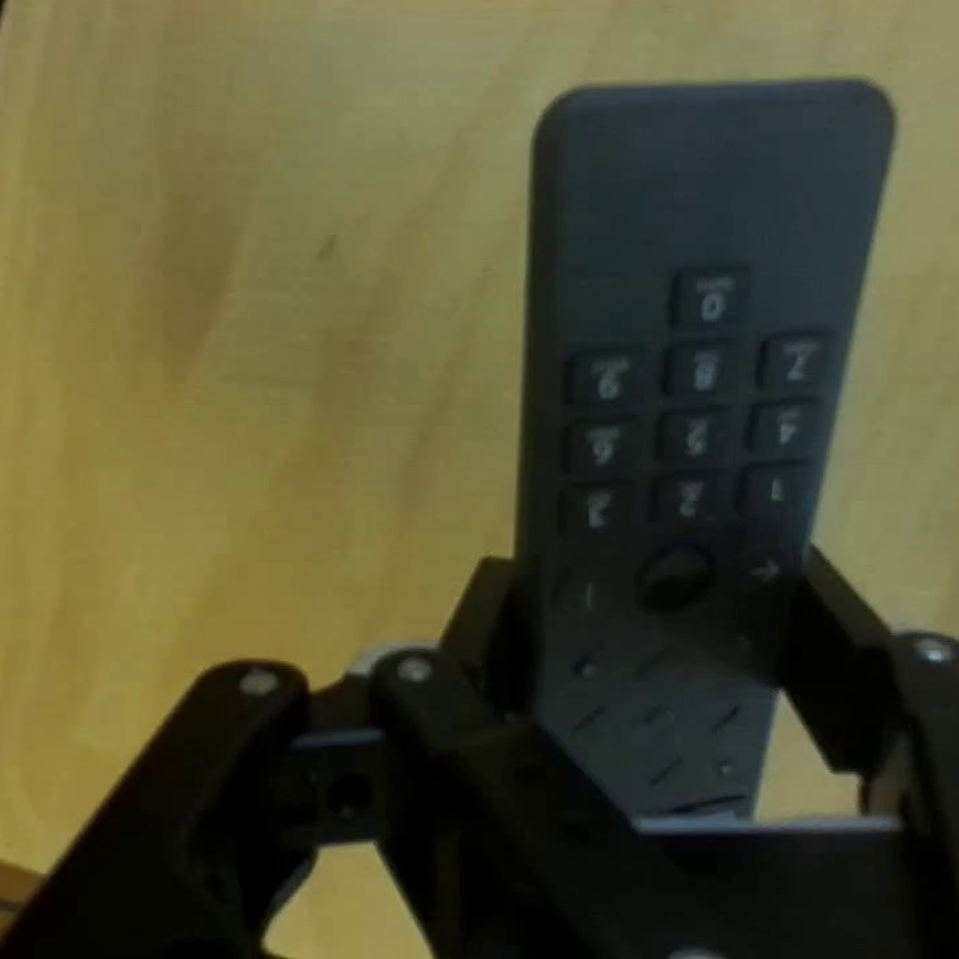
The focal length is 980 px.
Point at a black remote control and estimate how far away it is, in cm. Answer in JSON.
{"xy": [706, 184], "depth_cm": 11.8}
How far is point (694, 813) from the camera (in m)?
0.165
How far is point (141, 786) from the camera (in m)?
0.100
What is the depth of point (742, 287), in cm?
12.6
